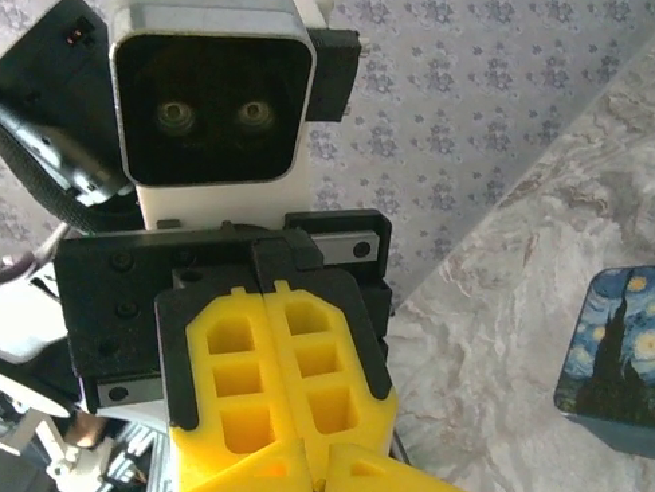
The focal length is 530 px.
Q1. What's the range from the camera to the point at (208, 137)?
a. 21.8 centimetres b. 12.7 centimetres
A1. b

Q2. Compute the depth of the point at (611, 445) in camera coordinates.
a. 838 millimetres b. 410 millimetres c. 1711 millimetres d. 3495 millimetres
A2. b

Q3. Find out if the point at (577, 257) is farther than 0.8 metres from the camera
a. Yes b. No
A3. b

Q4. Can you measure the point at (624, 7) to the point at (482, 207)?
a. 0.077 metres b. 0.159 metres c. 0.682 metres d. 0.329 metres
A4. d

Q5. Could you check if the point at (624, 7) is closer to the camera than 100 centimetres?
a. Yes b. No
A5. a

